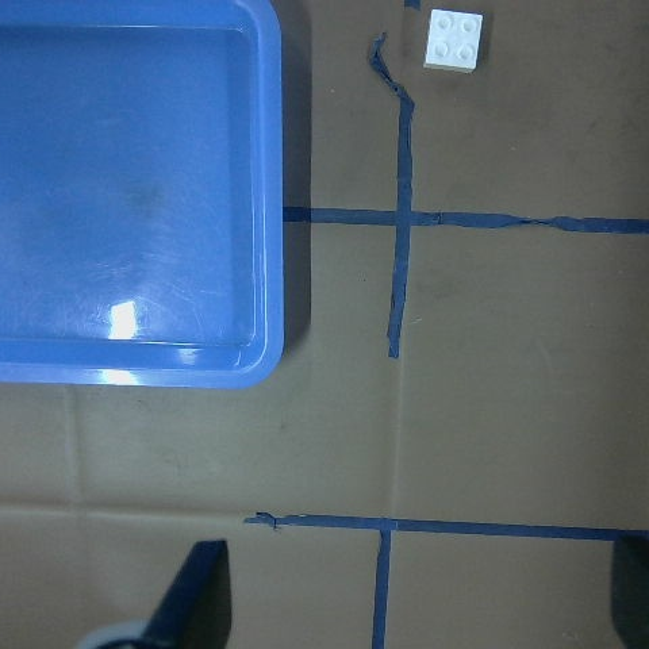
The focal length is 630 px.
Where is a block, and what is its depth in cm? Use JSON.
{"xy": [453, 30], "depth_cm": 38.5}
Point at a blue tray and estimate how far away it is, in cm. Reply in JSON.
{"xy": [107, 134], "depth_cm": 42.5}
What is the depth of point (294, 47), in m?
0.410
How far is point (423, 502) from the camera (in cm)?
48.7
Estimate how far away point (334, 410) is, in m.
0.470
